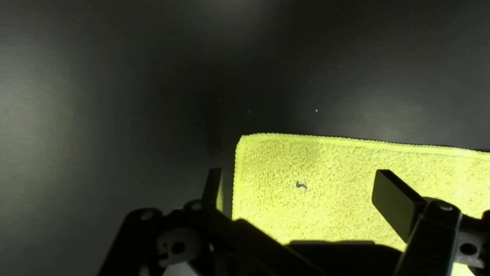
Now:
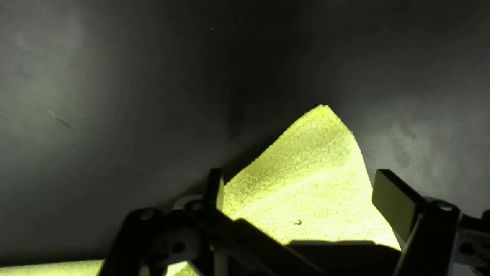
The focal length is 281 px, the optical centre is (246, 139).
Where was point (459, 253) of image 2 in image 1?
on the gripper
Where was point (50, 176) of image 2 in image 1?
out of view
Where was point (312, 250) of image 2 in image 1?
on the gripper
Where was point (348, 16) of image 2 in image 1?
out of view
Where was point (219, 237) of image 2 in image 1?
on the gripper
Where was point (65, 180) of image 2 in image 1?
out of view
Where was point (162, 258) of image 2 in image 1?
on the gripper
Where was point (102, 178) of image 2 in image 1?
out of view
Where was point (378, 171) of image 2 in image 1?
on the gripper
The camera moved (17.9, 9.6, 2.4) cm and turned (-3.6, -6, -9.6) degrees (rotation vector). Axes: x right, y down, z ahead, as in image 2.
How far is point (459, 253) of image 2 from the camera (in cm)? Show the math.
Match in image 1: it moves with the camera, so can't triangulate
Estimated depth ~ 11.3 cm
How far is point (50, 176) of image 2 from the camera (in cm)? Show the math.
Match in image 1: out of view, so can't triangulate
Estimated depth ~ 20.5 cm
